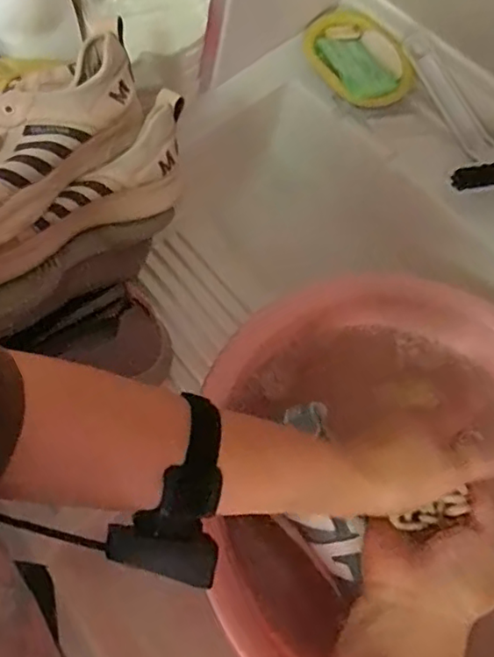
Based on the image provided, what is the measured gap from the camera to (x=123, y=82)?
1.412 feet

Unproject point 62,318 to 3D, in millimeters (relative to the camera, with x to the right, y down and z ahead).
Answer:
(-161, -10, 486)

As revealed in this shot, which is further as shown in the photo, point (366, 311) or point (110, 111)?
point (366, 311)

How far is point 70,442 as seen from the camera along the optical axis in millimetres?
323

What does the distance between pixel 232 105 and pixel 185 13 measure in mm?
159

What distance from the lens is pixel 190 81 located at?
0.568 metres

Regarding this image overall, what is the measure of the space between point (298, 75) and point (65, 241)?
14.67 inches

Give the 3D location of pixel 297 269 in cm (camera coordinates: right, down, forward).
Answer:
(5.3, -7.2, 68.3)

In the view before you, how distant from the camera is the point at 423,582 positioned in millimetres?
399

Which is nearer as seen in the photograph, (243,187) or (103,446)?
(103,446)

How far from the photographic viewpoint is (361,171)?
66.5cm

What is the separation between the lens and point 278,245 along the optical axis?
2.223ft

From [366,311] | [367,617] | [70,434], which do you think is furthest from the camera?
[366,311]

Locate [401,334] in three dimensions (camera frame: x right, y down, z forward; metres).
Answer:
(0.142, 0.001, 0.596)

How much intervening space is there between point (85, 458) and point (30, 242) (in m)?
0.171

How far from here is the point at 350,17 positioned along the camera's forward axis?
67.6 centimetres

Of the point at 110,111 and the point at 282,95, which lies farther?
the point at 282,95

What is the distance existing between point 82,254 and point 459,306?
35.2 cm

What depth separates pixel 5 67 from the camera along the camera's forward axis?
1.539 feet

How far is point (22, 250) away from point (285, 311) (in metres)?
0.250

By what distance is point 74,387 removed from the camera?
13.01 inches

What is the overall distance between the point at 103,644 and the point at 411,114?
598 millimetres

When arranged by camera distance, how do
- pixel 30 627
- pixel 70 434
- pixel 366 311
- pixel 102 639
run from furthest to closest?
pixel 366 311
pixel 102 639
pixel 70 434
pixel 30 627
